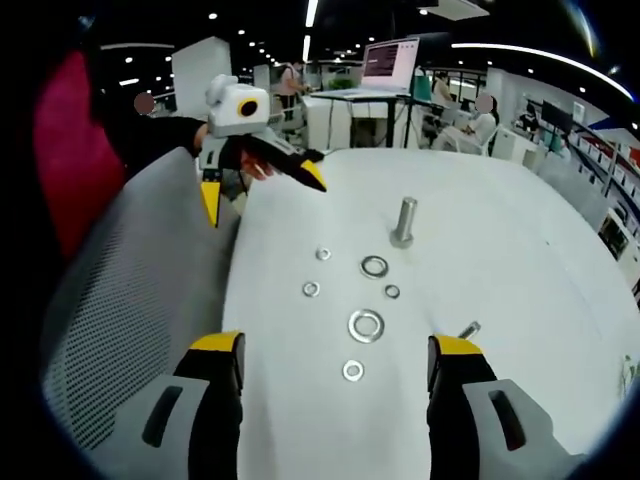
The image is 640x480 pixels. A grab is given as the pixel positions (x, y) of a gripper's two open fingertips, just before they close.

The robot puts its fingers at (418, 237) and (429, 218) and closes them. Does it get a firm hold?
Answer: No

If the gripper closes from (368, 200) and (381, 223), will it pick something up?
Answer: No

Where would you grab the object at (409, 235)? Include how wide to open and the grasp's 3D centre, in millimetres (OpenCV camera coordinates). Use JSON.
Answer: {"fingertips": [[381, 221], [428, 223]], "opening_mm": 64, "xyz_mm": [98, -28, 254]}

